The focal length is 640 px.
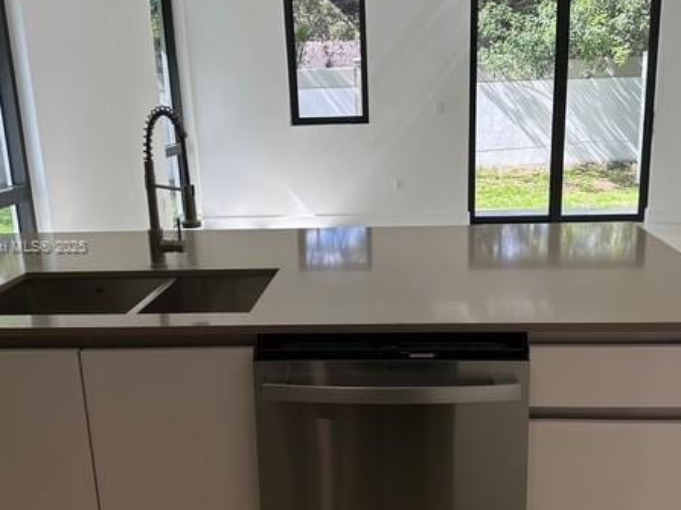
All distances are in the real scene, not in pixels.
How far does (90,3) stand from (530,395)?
13.8 feet

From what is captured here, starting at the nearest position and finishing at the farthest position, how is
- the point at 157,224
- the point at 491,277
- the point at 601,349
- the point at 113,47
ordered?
1. the point at 601,349
2. the point at 491,277
3. the point at 157,224
4. the point at 113,47

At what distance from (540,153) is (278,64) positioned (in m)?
2.69

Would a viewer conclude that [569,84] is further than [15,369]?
Yes

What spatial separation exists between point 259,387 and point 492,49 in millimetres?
5424

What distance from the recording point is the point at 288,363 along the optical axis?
4.34ft

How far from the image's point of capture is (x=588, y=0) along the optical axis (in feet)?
18.9

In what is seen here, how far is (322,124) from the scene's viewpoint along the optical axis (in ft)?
20.8

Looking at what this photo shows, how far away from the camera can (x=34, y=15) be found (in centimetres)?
375

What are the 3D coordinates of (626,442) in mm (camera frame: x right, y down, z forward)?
(605, 396, 1334)

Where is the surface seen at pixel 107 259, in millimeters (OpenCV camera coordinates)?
(-688, 13, 1916)

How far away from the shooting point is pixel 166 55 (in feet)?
20.2

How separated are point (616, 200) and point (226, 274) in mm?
5406

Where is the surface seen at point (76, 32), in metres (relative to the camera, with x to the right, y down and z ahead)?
(-1.71, -1.45, 4.21)

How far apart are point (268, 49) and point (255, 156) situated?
1.05 m

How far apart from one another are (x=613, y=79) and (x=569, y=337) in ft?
17.6

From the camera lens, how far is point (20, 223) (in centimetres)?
387

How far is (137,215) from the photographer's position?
5.14 meters

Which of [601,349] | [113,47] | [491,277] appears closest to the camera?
[601,349]

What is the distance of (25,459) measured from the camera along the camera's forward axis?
4.80 ft

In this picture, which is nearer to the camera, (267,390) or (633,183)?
(267,390)

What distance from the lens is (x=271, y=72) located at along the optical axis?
6.25 meters

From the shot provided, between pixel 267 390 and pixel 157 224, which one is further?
pixel 157 224
